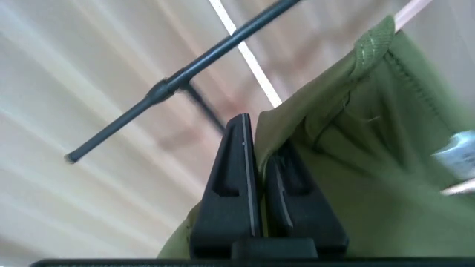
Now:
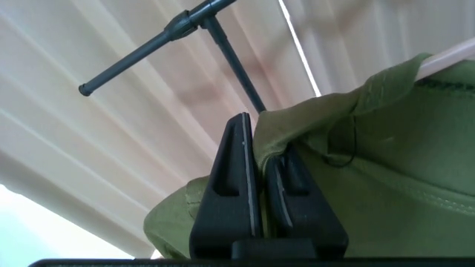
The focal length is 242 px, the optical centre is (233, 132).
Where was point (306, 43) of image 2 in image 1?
[273, 82]
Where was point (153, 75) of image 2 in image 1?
[133, 127]
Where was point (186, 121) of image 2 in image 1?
[170, 165]
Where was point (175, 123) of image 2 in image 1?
[159, 168]
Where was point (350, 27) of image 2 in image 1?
[307, 65]
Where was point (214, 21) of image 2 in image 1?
[188, 86]
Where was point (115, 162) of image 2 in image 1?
[100, 216]
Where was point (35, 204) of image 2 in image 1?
out of view
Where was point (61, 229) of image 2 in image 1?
out of view
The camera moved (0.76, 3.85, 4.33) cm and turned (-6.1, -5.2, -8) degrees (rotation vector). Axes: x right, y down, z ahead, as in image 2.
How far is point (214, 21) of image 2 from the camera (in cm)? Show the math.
Same point in image 1: (188, 86)
Lens distortion: small
Corrected for the turn = (188, 86) rotated by (6.1, 5.2, 8) degrees = (218, 55)
Disparity in y = 55 − 21 = 34 px
Pixels from centre = 55 − 132 = -77 px
Depth = (focal length × move down − pixels from centre × move ahead) / disparity = (242 × 3.85 − (-77) × 4.33) / 34 = (931.7 − (-333.41)) / 34 = 1265.11 / 34 = 37.2 cm
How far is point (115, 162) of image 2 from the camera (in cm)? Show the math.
Same point in image 1: (100, 216)
Lens distortion: small
Corrected for the turn = (100, 216) rotated by (6.1, 5.2, 8) degrees = (122, 169)
Disparity in x = 122 − 115 = 7 px, too small to triangulate
Estimated depth ≈ 99.9 cm
